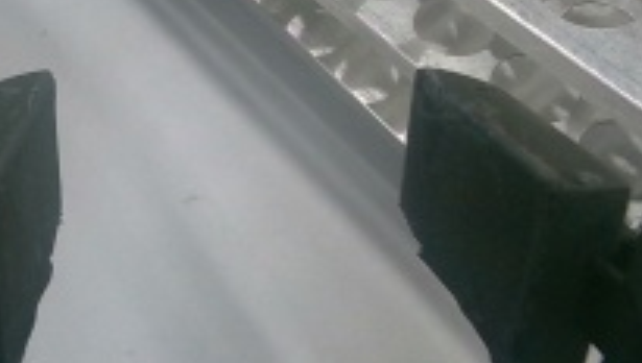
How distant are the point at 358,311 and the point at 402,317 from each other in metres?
0.010

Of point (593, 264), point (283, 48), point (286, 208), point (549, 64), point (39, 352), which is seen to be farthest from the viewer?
point (283, 48)

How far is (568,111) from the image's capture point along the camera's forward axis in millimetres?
134

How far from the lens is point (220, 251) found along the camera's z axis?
0.177 m

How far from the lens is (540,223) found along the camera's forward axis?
81 mm

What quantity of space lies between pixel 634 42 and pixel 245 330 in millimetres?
102

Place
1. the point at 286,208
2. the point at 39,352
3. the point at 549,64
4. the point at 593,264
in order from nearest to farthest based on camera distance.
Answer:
the point at 593,264
the point at 549,64
the point at 39,352
the point at 286,208

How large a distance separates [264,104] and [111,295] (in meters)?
0.070

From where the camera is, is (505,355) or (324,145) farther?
(324,145)

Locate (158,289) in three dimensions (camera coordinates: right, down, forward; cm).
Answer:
(-4.1, 2.7, 17.0)

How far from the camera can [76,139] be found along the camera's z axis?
0.188 meters

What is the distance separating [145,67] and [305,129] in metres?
0.053

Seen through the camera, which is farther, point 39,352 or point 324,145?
point 324,145

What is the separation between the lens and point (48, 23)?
0.206 metres

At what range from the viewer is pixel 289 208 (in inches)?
7.26

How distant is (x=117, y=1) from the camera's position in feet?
0.697

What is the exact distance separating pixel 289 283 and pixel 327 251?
1.3cm

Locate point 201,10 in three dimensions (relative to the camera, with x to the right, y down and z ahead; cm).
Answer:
(-3.8, -5.5, 21.3)

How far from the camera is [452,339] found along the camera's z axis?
0.173 m

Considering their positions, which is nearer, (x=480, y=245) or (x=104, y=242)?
(x=480, y=245)

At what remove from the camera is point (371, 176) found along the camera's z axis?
19.1cm

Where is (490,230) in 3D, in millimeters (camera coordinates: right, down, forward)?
(20, 6, 90)

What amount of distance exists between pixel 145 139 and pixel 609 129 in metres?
0.116
